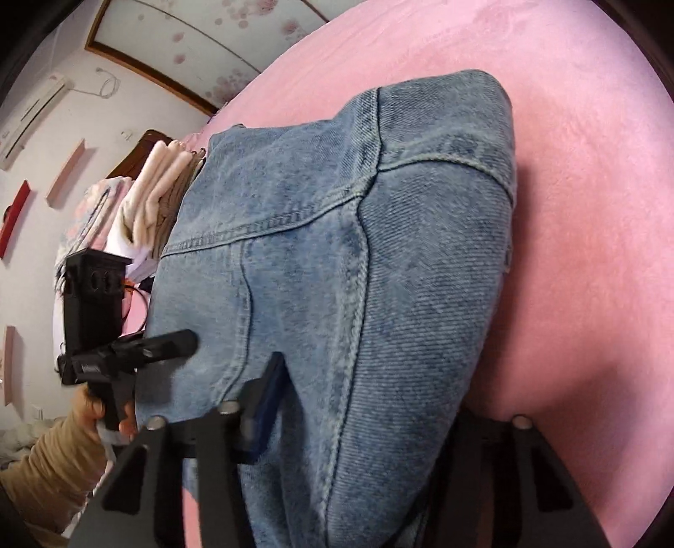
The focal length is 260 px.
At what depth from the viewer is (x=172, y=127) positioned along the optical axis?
149.9 centimetres

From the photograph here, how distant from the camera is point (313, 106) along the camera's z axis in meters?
0.234

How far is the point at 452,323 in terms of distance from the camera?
5.8 centimetres

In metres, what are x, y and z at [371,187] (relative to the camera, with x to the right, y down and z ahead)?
(0.011, -0.034, 0.080)

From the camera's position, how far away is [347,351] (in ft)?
0.237

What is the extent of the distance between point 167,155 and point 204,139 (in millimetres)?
907

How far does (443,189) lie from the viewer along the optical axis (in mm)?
61

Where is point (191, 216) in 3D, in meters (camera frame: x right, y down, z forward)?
(-0.116, -0.058, 0.176)

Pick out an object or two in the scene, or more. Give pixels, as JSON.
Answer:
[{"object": "air conditioner", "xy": [30, 122]}, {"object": "pink sheet", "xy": [590, 211]}]

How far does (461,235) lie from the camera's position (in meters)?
0.058

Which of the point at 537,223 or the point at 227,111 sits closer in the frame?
the point at 537,223

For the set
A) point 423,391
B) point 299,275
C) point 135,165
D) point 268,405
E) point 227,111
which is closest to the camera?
point 423,391

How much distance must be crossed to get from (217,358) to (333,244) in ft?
0.294

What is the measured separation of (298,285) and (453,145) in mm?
74

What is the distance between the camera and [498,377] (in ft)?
0.219

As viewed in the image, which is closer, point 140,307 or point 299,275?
point 299,275

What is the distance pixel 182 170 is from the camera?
421 millimetres

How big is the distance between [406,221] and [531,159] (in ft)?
0.235
